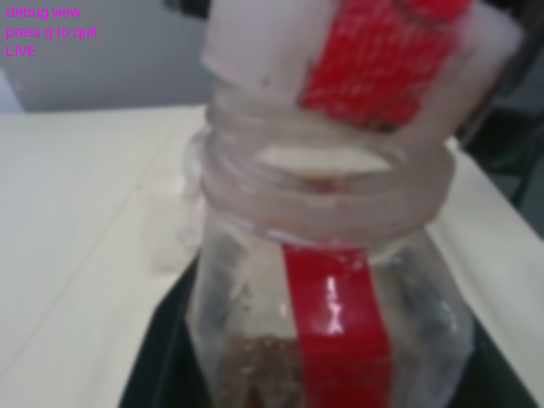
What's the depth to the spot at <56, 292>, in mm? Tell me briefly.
278 millimeters, roughly.
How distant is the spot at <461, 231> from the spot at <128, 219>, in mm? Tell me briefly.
Approximately 341 millimeters.
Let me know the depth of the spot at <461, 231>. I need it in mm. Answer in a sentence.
That's 330 millimeters.
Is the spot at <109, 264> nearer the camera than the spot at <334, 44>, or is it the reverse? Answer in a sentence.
The closer one is the spot at <334, 44>.
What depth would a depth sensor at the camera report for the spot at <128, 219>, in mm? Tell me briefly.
352 millimeters, roughly.
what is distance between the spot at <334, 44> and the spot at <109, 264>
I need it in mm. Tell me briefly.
282 millimeters
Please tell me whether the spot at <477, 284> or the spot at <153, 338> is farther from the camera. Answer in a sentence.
The spot at <477, 284>, it's more distant.
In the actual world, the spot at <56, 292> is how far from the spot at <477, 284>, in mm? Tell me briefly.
Around 355 millimeters, point to point.
